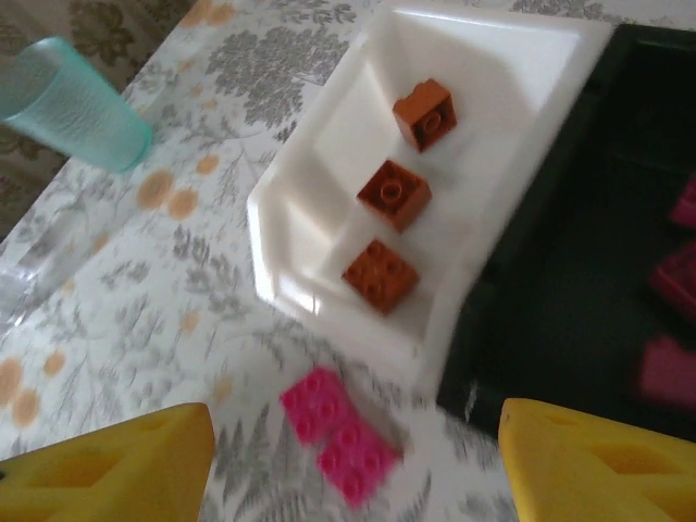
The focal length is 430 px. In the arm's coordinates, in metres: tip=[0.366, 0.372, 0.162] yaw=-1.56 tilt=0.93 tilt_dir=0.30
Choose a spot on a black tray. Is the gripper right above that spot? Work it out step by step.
Black tray: pixel (561, 312)
Going straight down, the gripper lands at: (455, 440)
Error right in the image ≈ 0.062 m
Error up in the image ≈ 0.058 m
Image right, in the arm's axes = (cos(yaw), sin(yaw)) = (cos(-1.56), sin(-1.56)) = (0.011, -1.000)
Image up, in the arm's axes = (-sin(yaw), cos(yaw)) = (1.000, 0.011)
Move = error right × image right + error up × image up = 0.062 × (0.011, -1.000) + 0.058 × (1.000, 0.011) = (0.059, -0.061) m
Target = tip + move = (0.366, 0.372) + (0.059, -0.061) = (0.425, 0.311) m
Length of the move = √(0.059² + (-0.061)²) = 0.085 m
Lined up (within 0.02 m)? 0.085 ≥ 0.02, so no
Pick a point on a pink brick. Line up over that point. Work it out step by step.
Pink brick: pixel (318, 405)
Going straight down, the gripper lands at: (455, 440)
Error right in the image ≈ -0.067 m
Error up in the image ≈ 0.020 m
Image right, in the arm's axes = (cos(yaw), sin(yaw)) = (cos(-1.56), sin(-1.56)) = (0.011, -1.000)
Image up, in the arm's axes = (-sin(yaw), cos(yaw)) = (1.000, 0.011)
Move = error right × image right + error up × image up = -0.067 × (0.011, -1.000) + 0.020 × (1.000, 0.011) = (0.019, 0.067) m
Target = tip + move = (0.366, 0.372) + (0.019, 0.067) = (0.385, 0.439) m
Length of the move = √(0.019² + 0.067²) = 0.070 m
Lined up already (within 0.02 m)? 0.070 ≥ 0.02, so no
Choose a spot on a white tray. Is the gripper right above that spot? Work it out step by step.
White tray: pixel (513, 70)
Going straight down, the gripper lands at: (455, 440)
Error right in the image ≈ 0.060 m
Error up in the image ≈ 0.174 m
Image right, in the arm's axes = (cos(yaw), sin(yaw)) = (cos(-1.56), sin(-1.56)) = (0.011, -1.000)
Image up, in the arm's axes = (-sin(yaw), cos(yaw)) = (1.000, 0.011)
Move = error right × image right + error up × image up = 0.060 × (0.011, -1.000) + 0.174 × (1.000, 0.011) = (0.175, -0.058) m
Target = tip + move = (0.366, 0.372) + (0.175, -0.058) = (0.541, 0.314) m
Length of the move = √(0.175² + (-0.058)²) = 0.184 m
Lined up (within 0.02 m)? 0.184 ≥ 0.02, so no
